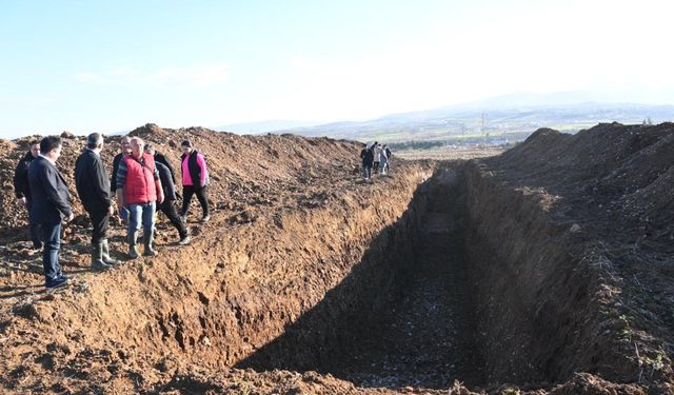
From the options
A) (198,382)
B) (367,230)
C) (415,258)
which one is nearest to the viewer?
(198,382)

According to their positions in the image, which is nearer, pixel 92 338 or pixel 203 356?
pixel 92 338

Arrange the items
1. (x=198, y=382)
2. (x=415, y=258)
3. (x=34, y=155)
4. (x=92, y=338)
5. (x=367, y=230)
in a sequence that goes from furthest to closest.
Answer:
(x=415, y=258) → (x=367, y=230) → (x=34, y=155) → (x=92, y=338) → (x=198, y=382)

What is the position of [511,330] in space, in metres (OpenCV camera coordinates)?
(3.64, 2.77, 9.80)

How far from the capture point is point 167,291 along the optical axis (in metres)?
8.16

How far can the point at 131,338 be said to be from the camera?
7145mm

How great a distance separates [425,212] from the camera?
2648cm

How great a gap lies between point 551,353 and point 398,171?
19225mm

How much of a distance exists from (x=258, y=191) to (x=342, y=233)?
4.41 m

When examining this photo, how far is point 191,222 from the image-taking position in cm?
1155

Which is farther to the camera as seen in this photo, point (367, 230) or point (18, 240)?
point (367, 230)

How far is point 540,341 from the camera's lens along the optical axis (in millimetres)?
8219

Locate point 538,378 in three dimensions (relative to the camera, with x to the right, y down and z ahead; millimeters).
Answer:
(3286, 2952, 7652)

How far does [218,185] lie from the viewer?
16219mm

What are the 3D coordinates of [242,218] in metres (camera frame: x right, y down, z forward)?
(-2.36, 0.53, 11.78)

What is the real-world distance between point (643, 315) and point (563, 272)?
2.41m

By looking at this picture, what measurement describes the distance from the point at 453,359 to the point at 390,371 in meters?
1.65

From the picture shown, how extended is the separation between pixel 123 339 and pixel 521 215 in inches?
450

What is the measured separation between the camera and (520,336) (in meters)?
9.13

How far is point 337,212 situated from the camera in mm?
14414

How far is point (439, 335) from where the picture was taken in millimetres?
12477

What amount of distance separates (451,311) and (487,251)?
297 cm
